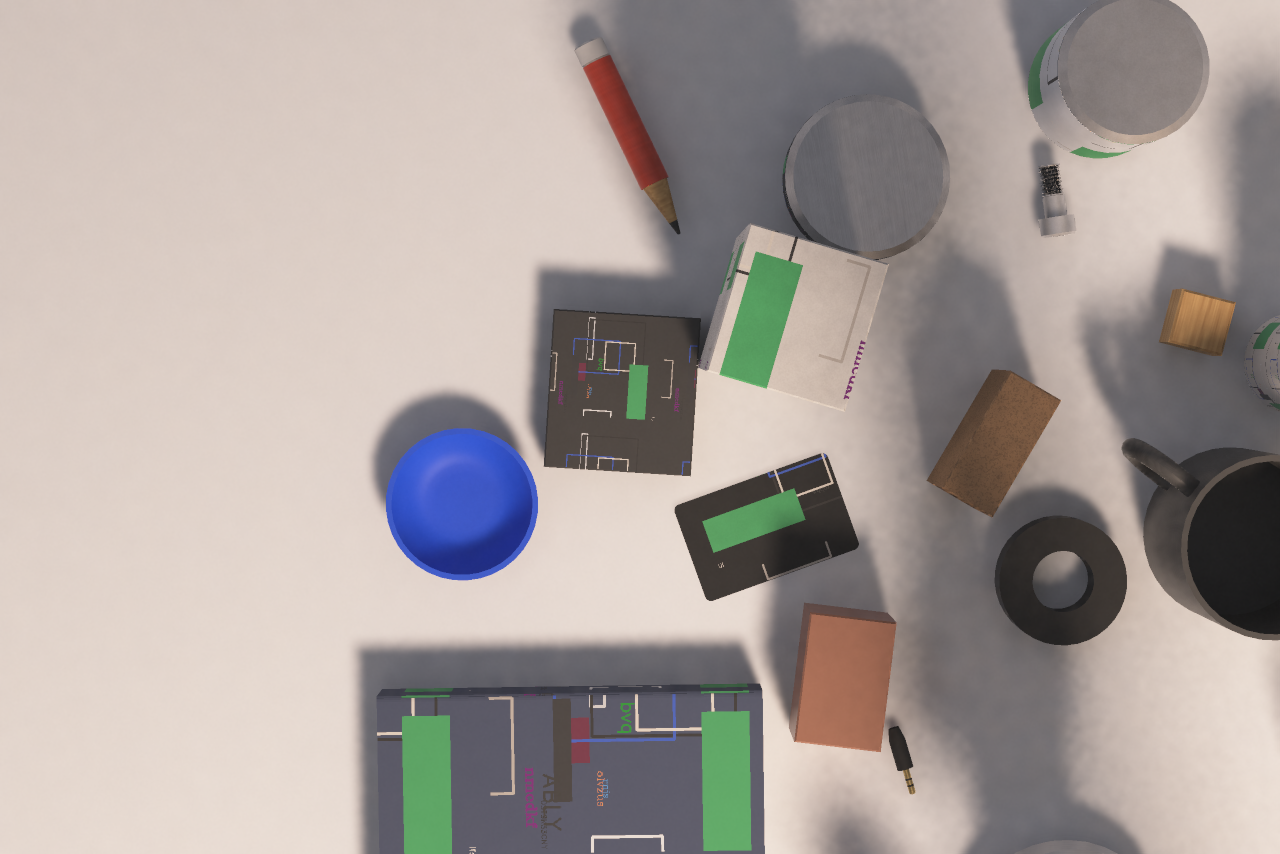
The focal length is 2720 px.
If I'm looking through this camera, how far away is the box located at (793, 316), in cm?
About 125 cm from the camera.
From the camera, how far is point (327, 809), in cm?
Point (327, 809) sits about 144 cm away.
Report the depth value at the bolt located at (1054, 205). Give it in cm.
141 cm from the camera.
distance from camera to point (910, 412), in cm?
Roughly 143 cm.
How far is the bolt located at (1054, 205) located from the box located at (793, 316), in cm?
The distance is about 23 cm.
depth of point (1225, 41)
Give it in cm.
It's roughly 143 cm from the lens.
